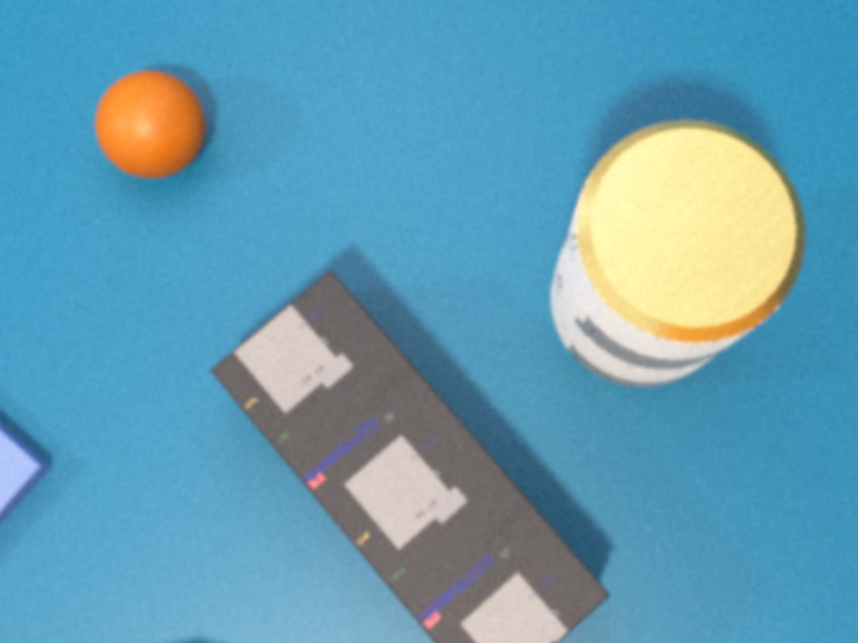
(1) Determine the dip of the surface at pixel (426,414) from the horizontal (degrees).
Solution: About 0 degrees.
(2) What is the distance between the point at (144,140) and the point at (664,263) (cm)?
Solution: About 20.1 cm.
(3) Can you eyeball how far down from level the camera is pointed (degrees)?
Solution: About 81 degrees.
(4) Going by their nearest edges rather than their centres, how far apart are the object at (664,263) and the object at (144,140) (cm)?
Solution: About 13.9 cm.
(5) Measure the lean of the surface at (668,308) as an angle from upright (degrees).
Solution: About 90 degrees.
